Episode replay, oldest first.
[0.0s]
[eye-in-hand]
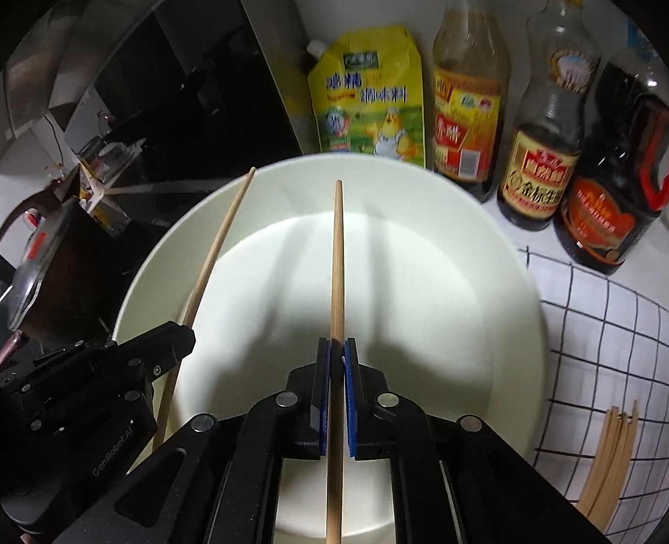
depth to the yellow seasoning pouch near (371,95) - 0.23 metres
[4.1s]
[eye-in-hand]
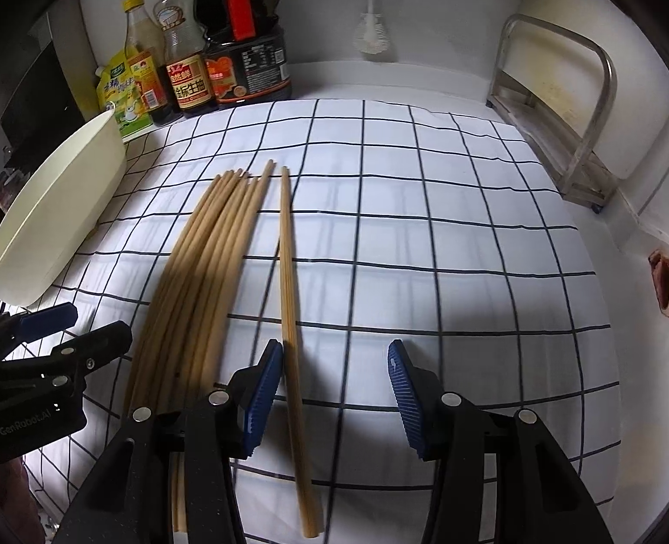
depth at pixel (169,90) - 0.27 metres
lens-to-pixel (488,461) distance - 0.09 metres
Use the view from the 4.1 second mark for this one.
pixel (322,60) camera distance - 0.29 metres
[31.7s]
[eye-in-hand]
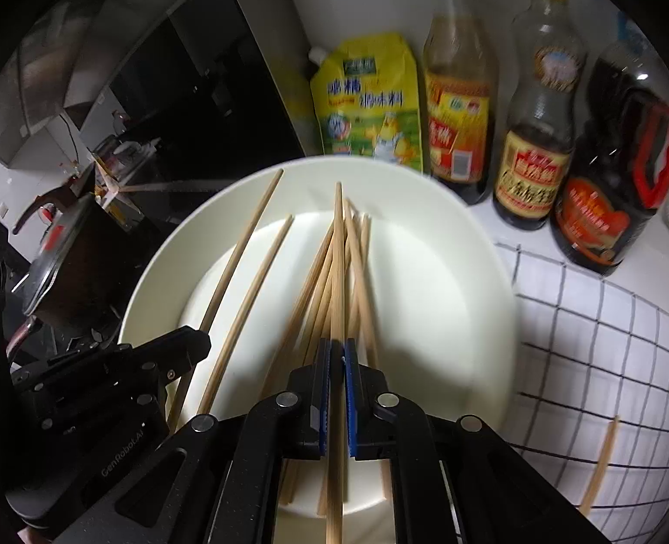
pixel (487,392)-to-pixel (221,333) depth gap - 0.10 metres
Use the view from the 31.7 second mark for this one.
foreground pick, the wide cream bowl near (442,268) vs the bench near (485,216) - The wide cream bowl
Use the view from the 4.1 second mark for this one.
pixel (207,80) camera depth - 0.26 metres
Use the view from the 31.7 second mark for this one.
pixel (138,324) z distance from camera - 0.19 metres
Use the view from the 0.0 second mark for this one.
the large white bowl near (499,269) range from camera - 0.13 metres
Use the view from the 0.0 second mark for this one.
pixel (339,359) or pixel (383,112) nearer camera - Pixel (339,359)
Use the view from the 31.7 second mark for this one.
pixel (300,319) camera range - 0.20 metres
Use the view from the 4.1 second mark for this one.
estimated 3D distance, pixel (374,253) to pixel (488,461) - 0.13 metres
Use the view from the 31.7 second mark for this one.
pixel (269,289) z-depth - 0.22 metres
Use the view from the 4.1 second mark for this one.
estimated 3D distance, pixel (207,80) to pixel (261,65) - 0.10 metres
